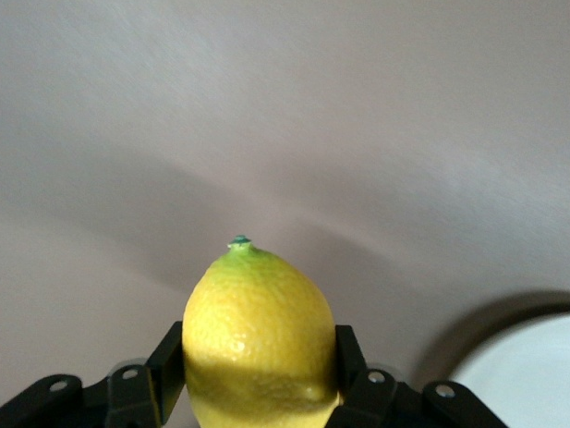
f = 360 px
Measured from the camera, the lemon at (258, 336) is 12.2 centimeters away.
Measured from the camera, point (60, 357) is 28.0 centimeters away.
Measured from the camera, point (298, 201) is 24.8 centimeters away.
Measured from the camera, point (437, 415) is 10.0 centimeters away.
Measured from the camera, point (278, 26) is 22.1 centimeters away.
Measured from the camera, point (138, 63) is 22.7 centimeters away.
